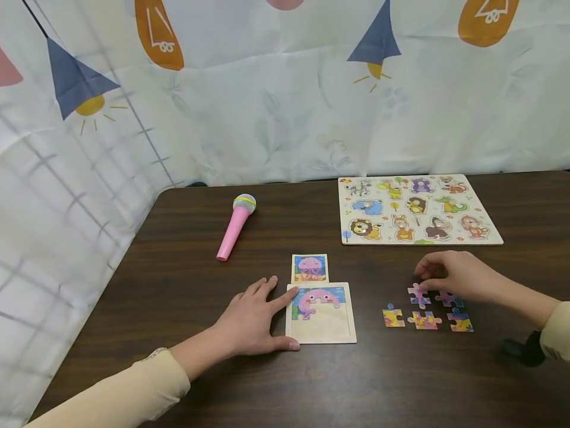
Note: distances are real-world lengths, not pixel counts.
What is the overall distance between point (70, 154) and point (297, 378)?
1.732ft

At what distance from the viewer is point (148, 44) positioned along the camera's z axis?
1.642ft

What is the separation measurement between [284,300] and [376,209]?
1.003 feet

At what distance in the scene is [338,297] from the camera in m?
0.47

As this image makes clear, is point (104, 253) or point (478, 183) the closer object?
point (104, 253)

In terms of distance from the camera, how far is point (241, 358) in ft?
1.40

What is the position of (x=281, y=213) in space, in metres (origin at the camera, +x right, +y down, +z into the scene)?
(-0.007, -0.002, 0.633)

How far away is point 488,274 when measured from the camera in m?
0.36

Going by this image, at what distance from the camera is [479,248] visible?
0.51 m

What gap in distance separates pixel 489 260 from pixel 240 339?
1.504ft

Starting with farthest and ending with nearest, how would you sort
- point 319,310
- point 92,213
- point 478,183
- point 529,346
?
point 478,183
point 92,213
point 319,310
point 529,346

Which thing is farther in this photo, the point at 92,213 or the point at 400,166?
the point at 400,166

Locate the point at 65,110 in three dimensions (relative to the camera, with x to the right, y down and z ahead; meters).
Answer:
(-0.363, -0.190, 0.464)

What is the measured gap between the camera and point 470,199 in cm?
59.4

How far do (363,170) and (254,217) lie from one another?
0.995 ft

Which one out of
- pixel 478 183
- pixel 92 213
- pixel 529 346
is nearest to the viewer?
pixel 529 346

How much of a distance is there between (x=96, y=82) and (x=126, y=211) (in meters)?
0.28

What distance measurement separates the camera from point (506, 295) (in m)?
0.34

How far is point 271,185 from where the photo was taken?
0.73m

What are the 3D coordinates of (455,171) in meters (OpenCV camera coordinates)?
(0.426, -0.118, 0.677)

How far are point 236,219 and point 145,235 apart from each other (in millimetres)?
220

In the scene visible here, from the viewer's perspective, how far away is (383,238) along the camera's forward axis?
54.6 centimetres

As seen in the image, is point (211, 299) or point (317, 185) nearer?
point (211, 299)
